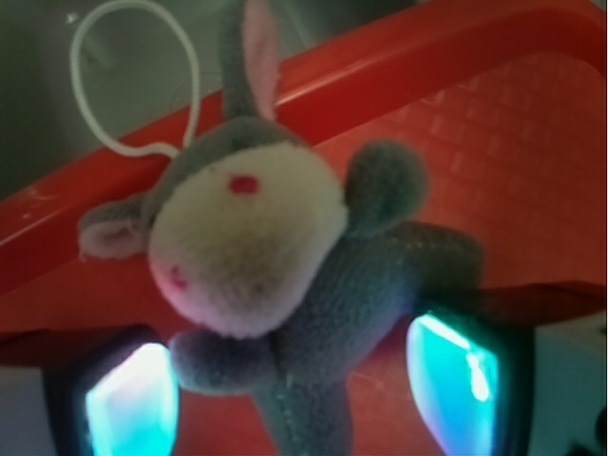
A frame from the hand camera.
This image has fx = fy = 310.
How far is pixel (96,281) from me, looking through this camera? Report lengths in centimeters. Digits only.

8.5

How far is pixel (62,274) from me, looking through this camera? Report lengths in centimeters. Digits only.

8.6

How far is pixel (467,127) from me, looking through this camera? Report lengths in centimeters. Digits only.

8.6

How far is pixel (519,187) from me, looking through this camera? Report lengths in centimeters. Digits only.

8.5

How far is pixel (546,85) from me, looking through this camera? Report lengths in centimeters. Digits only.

8.6

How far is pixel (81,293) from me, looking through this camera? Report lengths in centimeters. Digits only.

8.5

